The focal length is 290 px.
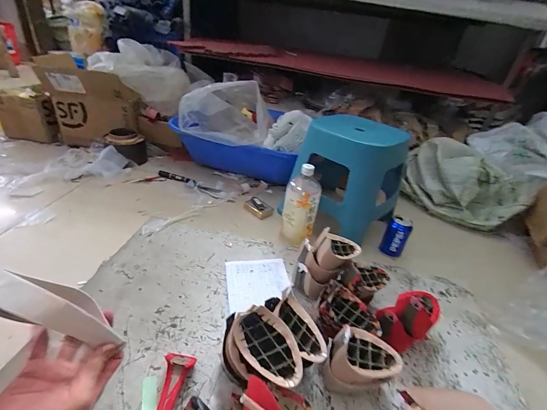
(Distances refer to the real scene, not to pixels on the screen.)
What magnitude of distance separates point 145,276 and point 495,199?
1181mm

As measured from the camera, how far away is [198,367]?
508 mm

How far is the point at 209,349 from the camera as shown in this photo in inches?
21.28

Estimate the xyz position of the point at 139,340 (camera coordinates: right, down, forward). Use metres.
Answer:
(-0.250, 0.253, 0.537)

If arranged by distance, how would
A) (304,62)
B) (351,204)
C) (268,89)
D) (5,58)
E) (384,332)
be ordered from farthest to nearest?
(5,58)
(268,89)
(304,62)
(351,204)
(384,332)

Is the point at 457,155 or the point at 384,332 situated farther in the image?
the point at 457,155

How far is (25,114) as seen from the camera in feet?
3.708

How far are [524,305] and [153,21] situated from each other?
192.7 cm

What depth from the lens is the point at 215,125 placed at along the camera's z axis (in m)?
1.040

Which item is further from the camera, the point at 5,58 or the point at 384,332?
the point at 5,58

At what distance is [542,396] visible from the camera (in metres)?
0.563

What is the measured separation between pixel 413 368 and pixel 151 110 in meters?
1.198

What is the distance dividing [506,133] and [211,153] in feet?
4.422

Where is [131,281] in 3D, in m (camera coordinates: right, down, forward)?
(-0.325, 0.174, 0.657)

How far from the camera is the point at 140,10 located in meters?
1.464

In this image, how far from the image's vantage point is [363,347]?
492mm

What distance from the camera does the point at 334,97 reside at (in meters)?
1.487

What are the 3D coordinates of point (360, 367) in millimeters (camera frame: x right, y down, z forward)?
(139, 259, 459)

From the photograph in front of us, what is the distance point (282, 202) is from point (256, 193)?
0.132m

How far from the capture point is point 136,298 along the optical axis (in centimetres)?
61.8

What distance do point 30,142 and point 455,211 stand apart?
1.687m

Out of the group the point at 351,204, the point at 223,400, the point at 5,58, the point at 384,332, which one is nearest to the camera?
the point at 223,400

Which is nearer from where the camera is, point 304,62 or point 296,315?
point 296,315
